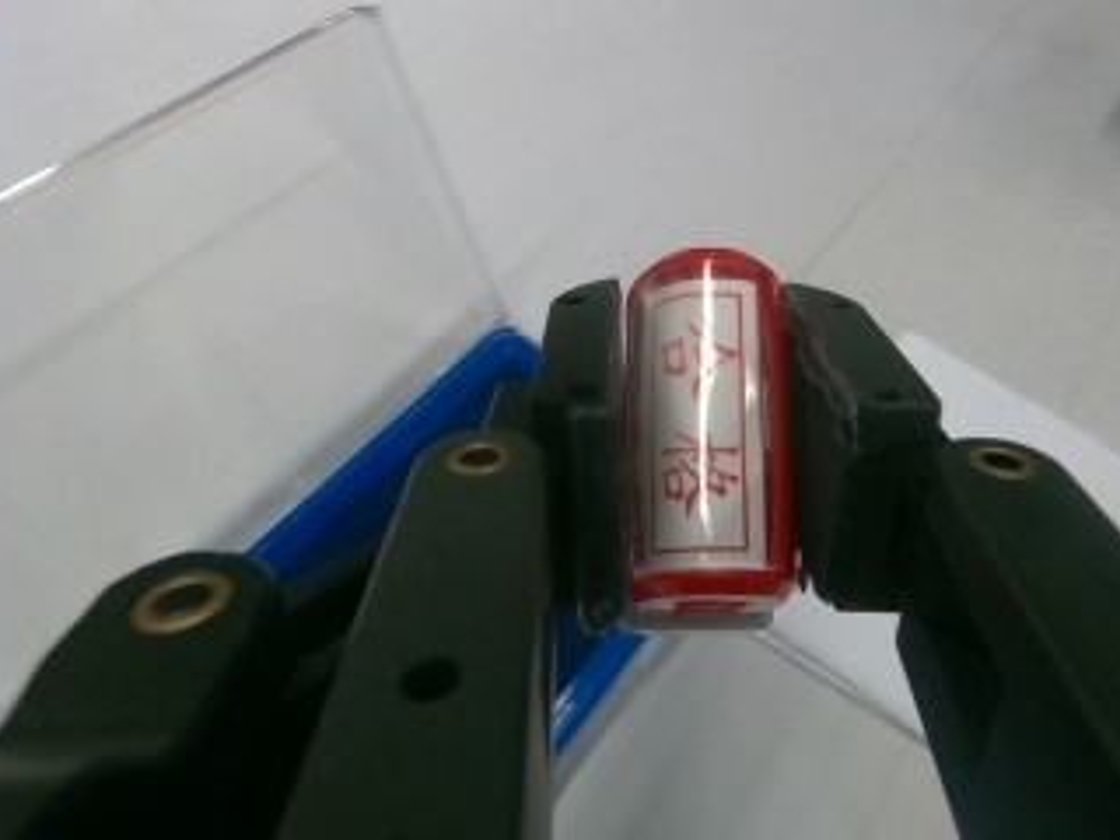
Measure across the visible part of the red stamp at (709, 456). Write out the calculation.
True size ≈ 5.1 cm
Endpoints: (708, 625), (712, 250)
Size in the image = √((712 − 708)² + (625 − 250)²) = 375 px
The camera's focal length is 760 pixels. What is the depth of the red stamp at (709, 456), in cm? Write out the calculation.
Distance = focal length × true size / size in the image = 760 × 5.1 / 375 = 10.3 cm
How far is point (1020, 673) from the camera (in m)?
0.060
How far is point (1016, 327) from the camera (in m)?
0.250
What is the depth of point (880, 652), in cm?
18.8
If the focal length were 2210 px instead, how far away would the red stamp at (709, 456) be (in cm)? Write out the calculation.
Distance = focal length × true size / size in the image = 2210 × 5.1 / 375 = 30.1 cm
